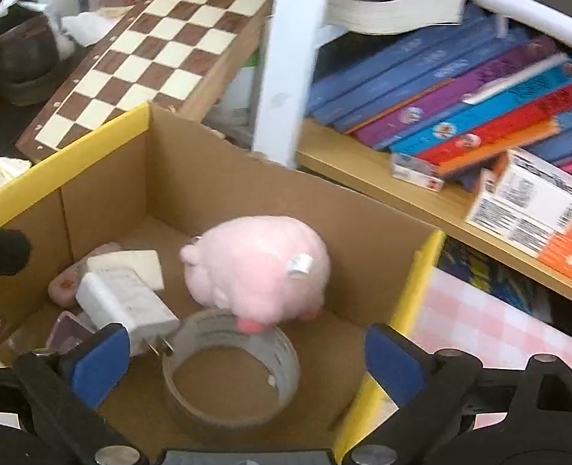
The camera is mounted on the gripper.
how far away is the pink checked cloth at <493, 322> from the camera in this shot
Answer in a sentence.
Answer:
In this image, the depth of the pink checked cloth at <493, 322> is roughly 14.9 inches.
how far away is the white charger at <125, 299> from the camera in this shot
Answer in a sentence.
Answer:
In this image, the depth of the white charger at <125, 299> is roughly 9.4 inches.
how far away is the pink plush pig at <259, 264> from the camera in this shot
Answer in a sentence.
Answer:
In this image, the depth of the pink plush pig at <259, 264> is roughly 10.1 inches.
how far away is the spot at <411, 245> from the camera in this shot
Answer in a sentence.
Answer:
In this image, the depth of the spot at <411, 245> is roughly 11.0 inches.
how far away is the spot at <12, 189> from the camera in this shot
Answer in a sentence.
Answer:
In this image, the depth of the spot at <12, 189> is roughly 8.7 inches.
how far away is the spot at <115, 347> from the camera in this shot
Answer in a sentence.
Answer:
In this image, the depth of the spot at <115, 347> is roughly 4.4 inches.
